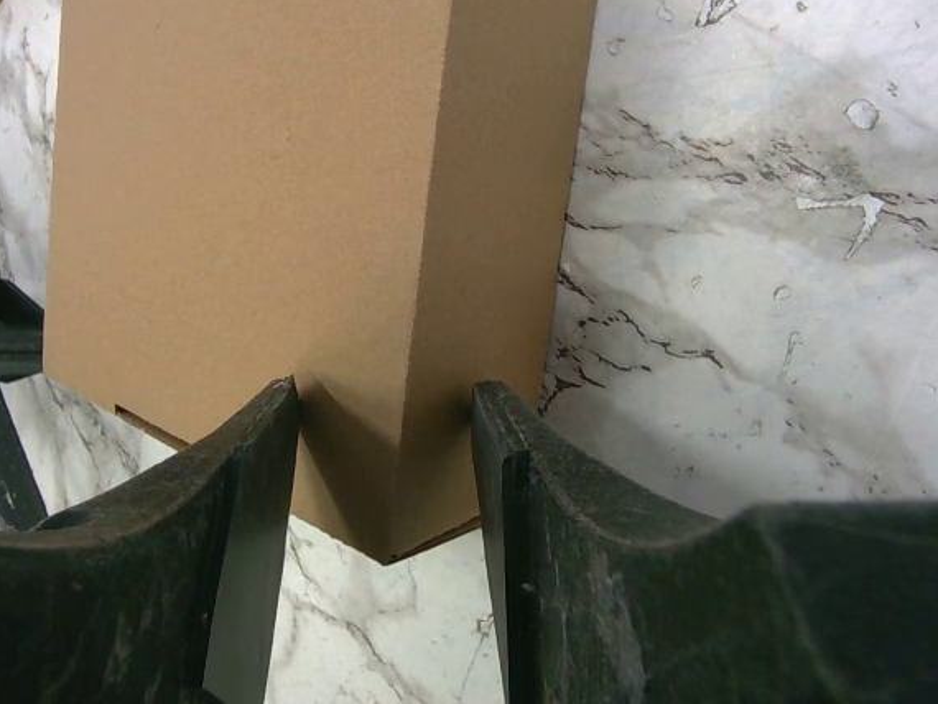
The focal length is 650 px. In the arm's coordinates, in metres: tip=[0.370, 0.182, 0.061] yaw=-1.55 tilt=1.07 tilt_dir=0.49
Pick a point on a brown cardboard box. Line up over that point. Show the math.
Brown cardboard box: pixel (318, 127)
Where the gripper would land: (388, 391)
Gap right in the picture ≈ -0.010 m
Gap up in the picture ≈ 0.059 m
Picture right, in the arm's axes = (cos(yaw), sin(yaw)) = (cos(-1.55), sin(-1.55)) = (0.021, -1.000)
Picture up, in the arm's axes = (-sin(yaw), cos(yaw)) = (1.000, 0.021)
Move = gap right × picture right + gap up × picture up = -0.010 × (0.021, -1.000) + 0.059 × (1.000, 0.021) = (0.059, 0.011) m
Target = tip + move = (0.370, 0.182) + (0.059, 0.011) = (0.429, 0.193) m
Length of the move = √(0.059² + 0.011²) = 0.060 m
Lined up already (within 0.02 m)? 0.060 ≥ 0.02, so no
